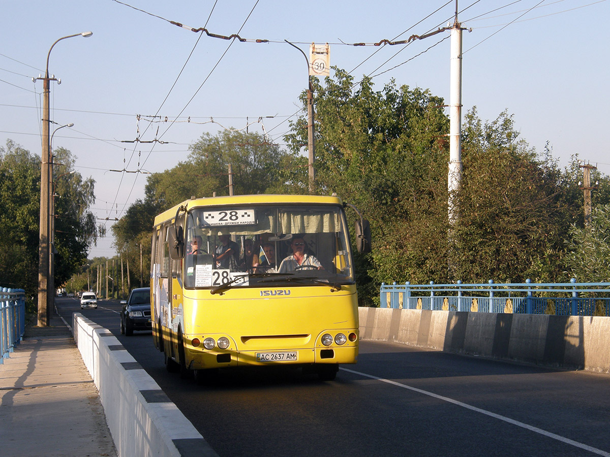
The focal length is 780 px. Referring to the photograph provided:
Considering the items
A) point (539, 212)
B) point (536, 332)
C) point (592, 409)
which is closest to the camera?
point (592, 409)

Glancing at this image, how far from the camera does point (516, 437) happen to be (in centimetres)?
684

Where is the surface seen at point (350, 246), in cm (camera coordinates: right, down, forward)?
(63, 25, 1085)

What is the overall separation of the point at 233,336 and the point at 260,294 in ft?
2.12

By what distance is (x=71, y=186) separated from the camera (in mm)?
70125

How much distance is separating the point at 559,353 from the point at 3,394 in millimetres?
8695

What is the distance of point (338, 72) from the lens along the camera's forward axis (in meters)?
51.2

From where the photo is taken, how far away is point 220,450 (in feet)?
21.6

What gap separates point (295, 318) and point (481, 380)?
2930 mm

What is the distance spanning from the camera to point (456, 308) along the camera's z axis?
21.3m

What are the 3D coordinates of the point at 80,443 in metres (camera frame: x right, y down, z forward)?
(-2.21, 2.11, 7.67)

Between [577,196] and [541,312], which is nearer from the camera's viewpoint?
[541,312]

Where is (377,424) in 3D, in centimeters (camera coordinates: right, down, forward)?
(70, 190, 755)

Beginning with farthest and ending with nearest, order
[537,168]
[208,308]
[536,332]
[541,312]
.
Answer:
[537,168] > [541,312] > [536,332] > [208,308]

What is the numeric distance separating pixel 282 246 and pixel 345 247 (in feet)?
2.91

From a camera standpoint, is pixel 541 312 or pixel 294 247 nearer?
pixel 294 247

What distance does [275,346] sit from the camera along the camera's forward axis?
10.1 m

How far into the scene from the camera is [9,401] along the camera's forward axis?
1057cm

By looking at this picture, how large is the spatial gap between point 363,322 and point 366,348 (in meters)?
4.71

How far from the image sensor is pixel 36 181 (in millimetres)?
64000

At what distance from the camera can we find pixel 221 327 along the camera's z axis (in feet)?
33.0

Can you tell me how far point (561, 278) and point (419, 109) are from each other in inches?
1068

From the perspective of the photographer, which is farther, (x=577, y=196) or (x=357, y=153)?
(x=357, y=153)
